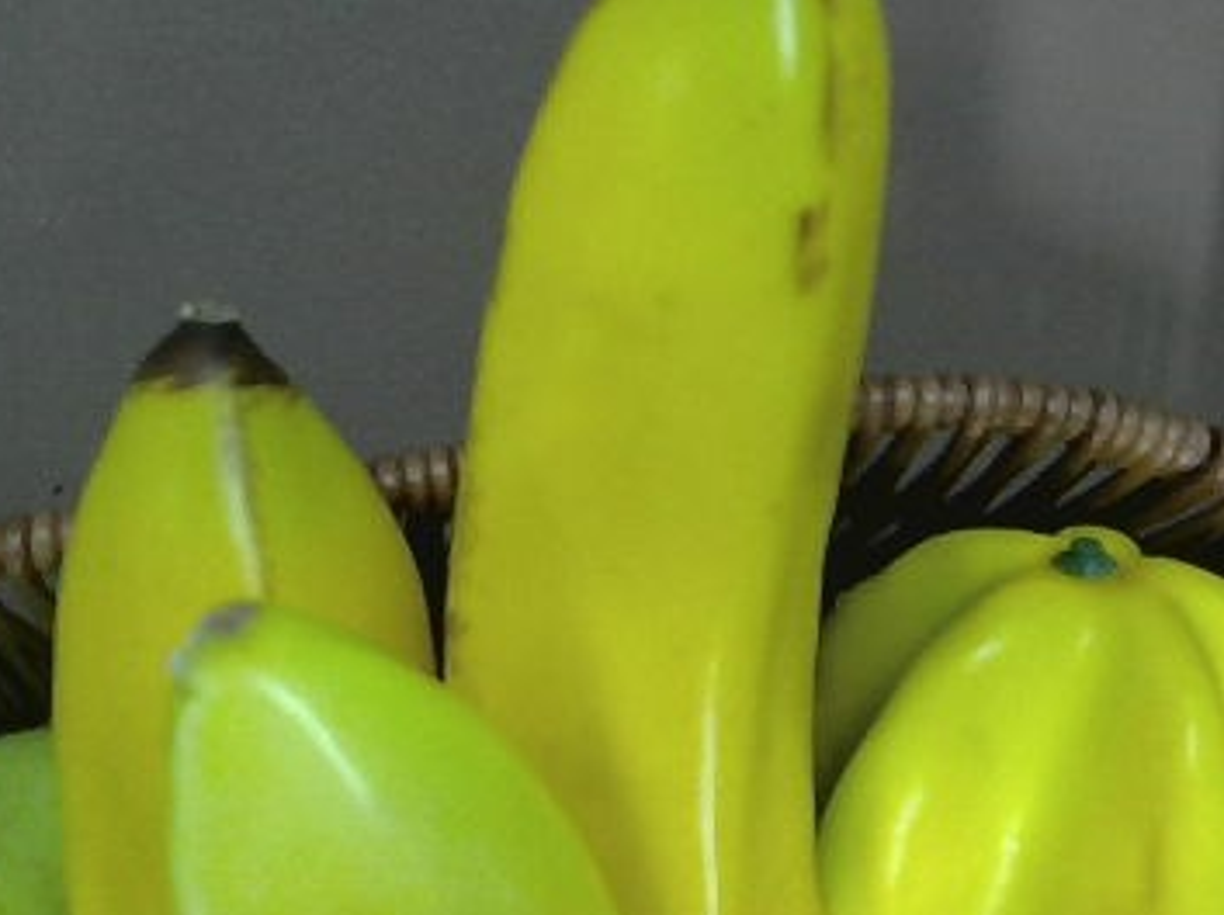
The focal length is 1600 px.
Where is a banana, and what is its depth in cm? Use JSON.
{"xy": [691, 230], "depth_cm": 13.9}
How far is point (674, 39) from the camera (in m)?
0.140
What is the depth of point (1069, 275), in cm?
23.4
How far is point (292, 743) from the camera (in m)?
0.121
